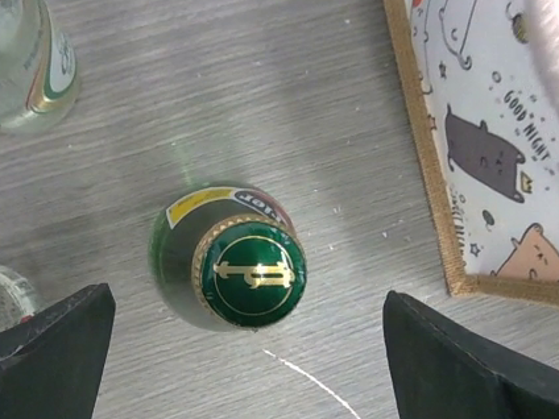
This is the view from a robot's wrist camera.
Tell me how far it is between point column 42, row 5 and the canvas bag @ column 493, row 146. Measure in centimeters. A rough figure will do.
Roughly 21 cm in a straight line.
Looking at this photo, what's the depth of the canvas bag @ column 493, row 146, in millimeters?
Around 256 mm.
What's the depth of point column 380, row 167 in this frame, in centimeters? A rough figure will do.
Somewhere near 32 cm.
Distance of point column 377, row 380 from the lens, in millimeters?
It's about 317 mm away.
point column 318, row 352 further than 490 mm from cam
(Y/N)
N
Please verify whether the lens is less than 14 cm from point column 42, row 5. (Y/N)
N
